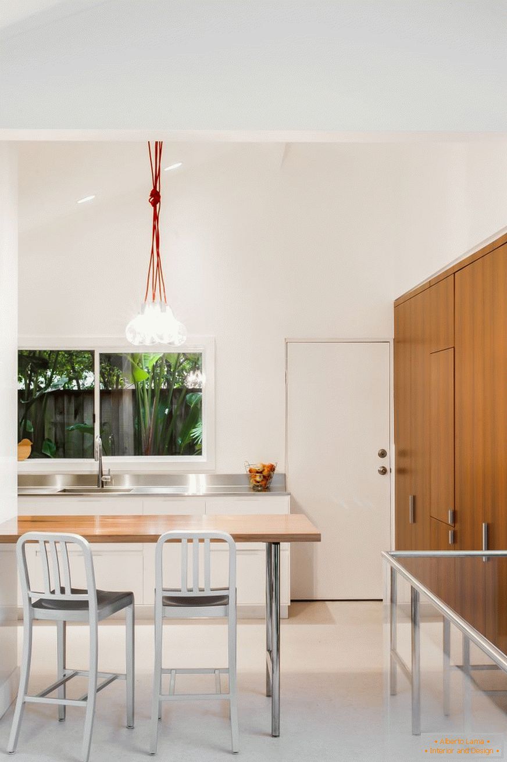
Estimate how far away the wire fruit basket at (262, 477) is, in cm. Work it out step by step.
Endpoints: (246, 468), (276, 468)
Real size ~ 22.5 cm
Size in the image = 276 - 246 = 30 px
Focal length ~ 760 px
Distance = focal length * real size / size in the image = 760 * 22.5 / 30 = 570.0 cm
